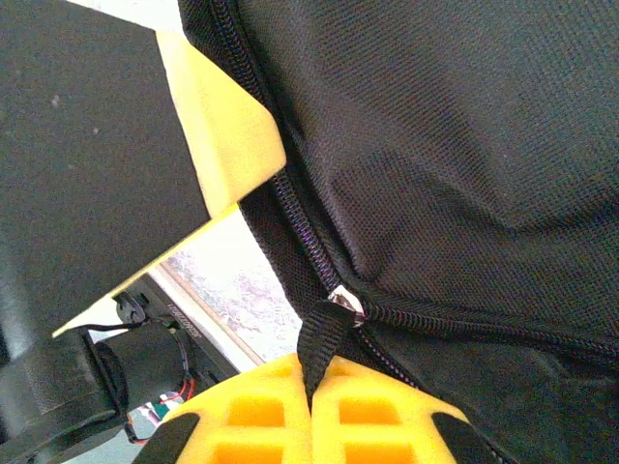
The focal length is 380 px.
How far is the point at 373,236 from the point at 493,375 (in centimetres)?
5.8

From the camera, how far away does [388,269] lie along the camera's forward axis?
0.382ft

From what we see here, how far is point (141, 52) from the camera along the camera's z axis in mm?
69

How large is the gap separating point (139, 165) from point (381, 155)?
66 millimetres

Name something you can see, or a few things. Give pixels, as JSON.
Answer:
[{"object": "slider", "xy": [344, 301]}]

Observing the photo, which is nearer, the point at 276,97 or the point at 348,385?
the point at 348,385

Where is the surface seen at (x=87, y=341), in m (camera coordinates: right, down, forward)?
(-0.169, 0.084, 0.280)

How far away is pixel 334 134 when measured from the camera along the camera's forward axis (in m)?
0.110

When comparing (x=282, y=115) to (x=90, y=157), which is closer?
(x=90, y=157)

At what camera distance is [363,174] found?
109mm

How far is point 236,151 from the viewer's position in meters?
0.078

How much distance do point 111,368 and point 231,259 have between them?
0.121 m

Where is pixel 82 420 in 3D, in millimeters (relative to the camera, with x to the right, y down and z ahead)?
(-147, 122, 239)

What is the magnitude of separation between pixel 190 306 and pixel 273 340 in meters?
0.102

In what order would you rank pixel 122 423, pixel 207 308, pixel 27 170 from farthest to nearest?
pixel 207 308 → pixel 122 423 → pixel 27 170

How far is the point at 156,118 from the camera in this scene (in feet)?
0.219

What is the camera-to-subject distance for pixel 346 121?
10.8 centimetres

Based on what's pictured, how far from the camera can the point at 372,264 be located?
11.6cm
